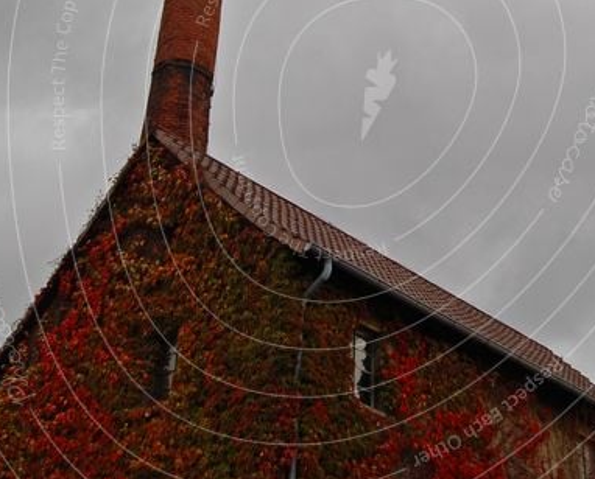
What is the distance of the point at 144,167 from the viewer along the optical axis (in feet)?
56.2

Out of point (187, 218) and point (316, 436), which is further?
point (187, 218)

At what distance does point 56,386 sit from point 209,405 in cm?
423

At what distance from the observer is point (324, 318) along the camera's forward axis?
13.9 metres

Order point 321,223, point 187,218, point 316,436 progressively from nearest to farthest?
point 316,436, point 187,218, point 321,223

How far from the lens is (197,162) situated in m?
16.1

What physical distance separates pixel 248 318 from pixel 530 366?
18.9 ft

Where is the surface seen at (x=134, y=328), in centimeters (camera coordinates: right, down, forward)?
(-274, 149, 1595)

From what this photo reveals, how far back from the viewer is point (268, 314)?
13.6m

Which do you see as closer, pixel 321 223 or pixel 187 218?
pixel 187 218

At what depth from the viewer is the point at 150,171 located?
16.9 metres

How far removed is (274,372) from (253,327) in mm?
826

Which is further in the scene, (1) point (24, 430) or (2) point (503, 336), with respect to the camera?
(2) point (503, 336)

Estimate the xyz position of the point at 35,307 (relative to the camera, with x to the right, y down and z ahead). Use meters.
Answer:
(-5.03, 1.26, 18.27)

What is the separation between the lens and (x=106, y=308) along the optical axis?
16.6 meters

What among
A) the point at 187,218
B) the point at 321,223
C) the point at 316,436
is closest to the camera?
the point at 316,436

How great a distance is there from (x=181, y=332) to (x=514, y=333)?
10150mm

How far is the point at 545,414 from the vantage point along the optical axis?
16929mm

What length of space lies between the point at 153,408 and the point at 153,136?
511cm

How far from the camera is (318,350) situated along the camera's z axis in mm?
13548

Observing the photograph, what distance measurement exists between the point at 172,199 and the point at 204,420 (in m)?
4.19

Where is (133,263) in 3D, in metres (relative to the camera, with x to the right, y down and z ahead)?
(-2.88, 0.40, 16.46)

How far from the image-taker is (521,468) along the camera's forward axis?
15796 millimetres
